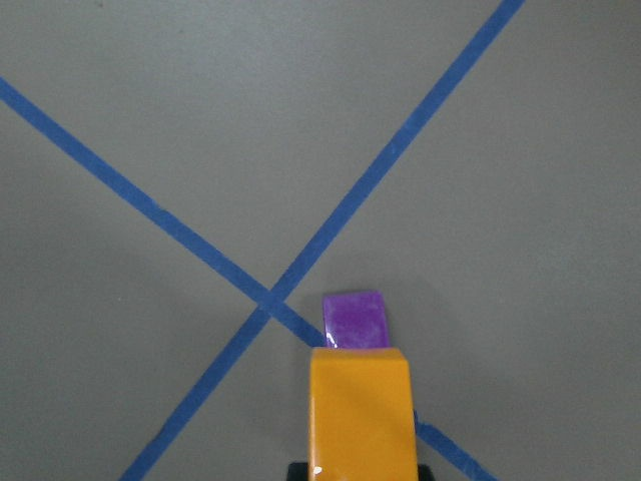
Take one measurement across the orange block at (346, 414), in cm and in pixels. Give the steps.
True size ≈ 3.4 cm
Edge pixels: (309, 414), (412, 414)
Size in pixels = 412 - 309 = 103 px
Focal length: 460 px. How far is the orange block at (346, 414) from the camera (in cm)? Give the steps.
Depth = focal length · true size / size in pixels = 460 · 3.4 / 103 = 15.2 cm
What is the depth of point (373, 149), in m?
0.258
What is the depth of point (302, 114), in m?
0.261
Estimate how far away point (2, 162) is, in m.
0.267
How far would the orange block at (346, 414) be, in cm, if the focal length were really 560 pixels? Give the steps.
Depth = focal length · true size / size in pixels = 560 · 3.4 / 103 = 18.5 cm
